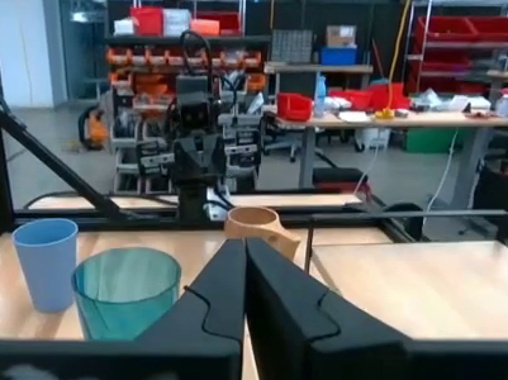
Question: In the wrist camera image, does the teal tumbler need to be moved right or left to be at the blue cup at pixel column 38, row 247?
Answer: left

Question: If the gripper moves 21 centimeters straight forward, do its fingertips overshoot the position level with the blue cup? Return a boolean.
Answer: false

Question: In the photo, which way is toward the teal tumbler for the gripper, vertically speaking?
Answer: down

